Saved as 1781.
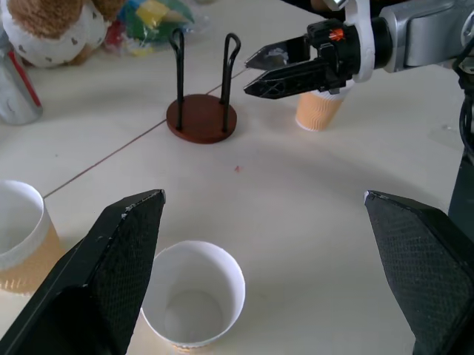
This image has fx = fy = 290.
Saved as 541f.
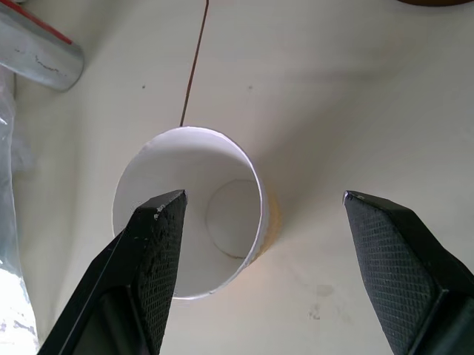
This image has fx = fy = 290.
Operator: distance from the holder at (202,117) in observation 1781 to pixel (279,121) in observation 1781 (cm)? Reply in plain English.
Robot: Straight-line distance, the holder at (202,117) in observation 1781 to pixel (279,121) in observation 1781: 11.7 cm.
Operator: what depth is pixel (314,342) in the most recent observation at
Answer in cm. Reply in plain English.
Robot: Seen from the camera, pixel (314,342) in the most recent observation lies at a depth of 16.9 cm.
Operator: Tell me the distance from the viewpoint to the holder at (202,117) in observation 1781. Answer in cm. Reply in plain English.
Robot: The estimated depth of the holder at (202,117) in observation 1781 from the camera is 41.4 cm.
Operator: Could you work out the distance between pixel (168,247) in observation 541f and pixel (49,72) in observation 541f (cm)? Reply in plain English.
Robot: The distance separating pixel (168,247) in observation 541f and pixel (49,72) in observation 541f is roughly 24.2 cm.
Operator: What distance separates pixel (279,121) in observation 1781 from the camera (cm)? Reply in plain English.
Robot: The camera sees pixel (279,121) in observation 1781 at a depth of 44.5 cm.
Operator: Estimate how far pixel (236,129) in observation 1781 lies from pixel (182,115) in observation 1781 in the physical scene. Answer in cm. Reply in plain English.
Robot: The 3D distance between pixel (182,115) in observation 1781 and pixel (236,129) in observation 1781 comes to 7.9 cm.
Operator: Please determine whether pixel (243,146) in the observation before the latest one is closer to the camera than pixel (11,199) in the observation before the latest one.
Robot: no
